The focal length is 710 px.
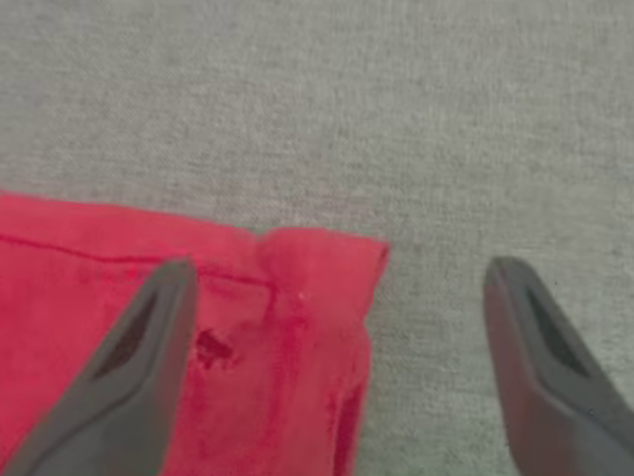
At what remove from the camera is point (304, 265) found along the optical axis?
0.15 m

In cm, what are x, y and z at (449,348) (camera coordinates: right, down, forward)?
(2.9, 2.4, 16.0)

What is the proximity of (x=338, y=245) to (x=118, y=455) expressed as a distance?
86 mm

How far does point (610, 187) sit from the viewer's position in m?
0.18

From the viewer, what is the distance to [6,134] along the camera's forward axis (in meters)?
0.18

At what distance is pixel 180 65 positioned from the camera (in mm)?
194

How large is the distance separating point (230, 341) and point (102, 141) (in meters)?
0.07

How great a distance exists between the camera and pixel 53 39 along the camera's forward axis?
7.80 inches

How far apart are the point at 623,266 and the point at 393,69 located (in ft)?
0.26

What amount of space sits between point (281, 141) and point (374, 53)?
40 mm

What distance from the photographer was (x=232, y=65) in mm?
194

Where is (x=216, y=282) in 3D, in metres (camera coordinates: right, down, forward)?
(-0.022, 0.010, 0.155)

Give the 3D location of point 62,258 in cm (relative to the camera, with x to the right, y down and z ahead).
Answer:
(-5.8, 0.5, 16.4)

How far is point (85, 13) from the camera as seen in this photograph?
203 millimetres

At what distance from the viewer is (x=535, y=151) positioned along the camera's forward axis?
18.2 centimetres

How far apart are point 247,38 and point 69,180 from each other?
0.06 metres

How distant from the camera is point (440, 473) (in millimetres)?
150

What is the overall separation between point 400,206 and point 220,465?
0.07 metres
